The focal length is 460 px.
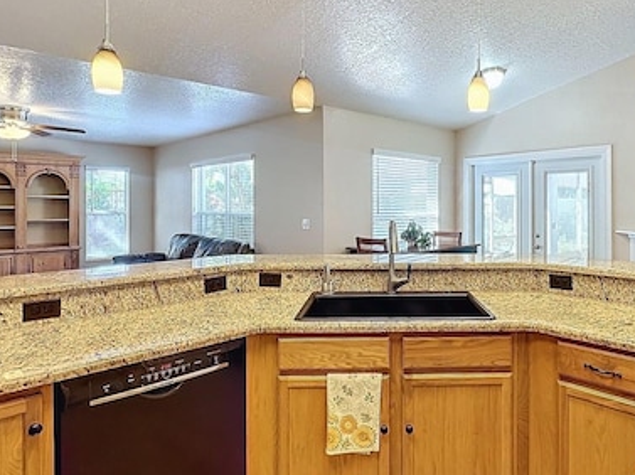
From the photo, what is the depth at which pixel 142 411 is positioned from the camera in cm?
170

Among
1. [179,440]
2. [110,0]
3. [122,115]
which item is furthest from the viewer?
[122,115]

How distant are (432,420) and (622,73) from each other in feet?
15.1

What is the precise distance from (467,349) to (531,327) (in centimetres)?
27

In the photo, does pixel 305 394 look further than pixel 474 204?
No

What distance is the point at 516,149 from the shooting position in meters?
5.64

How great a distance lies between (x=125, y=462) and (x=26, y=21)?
9.28 feet

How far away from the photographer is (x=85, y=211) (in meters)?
8.49

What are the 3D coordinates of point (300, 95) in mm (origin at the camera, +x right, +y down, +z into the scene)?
(-76, -775, 2468)

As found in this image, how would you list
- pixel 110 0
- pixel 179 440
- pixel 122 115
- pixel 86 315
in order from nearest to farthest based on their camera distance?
pixel 179 440
pixel 86 315
pixel 110 0
pixel 122 115

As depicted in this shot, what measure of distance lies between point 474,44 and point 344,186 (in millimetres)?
2266

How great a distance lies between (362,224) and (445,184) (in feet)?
5.46

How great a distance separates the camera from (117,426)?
165 cm

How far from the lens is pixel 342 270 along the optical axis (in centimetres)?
250

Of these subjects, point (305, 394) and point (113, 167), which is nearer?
point (305, 394)

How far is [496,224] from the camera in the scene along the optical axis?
6.08 m

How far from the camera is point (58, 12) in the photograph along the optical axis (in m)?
3.05

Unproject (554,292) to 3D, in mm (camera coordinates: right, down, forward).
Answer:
(1247, 284, 2267)

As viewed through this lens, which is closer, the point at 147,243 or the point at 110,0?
the point at 110,0

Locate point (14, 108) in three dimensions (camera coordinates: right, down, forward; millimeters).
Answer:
(-3061, -1357, 5168)

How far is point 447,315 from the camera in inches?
79.4

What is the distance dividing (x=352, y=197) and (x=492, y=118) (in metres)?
2.28

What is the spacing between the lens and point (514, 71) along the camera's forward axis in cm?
444
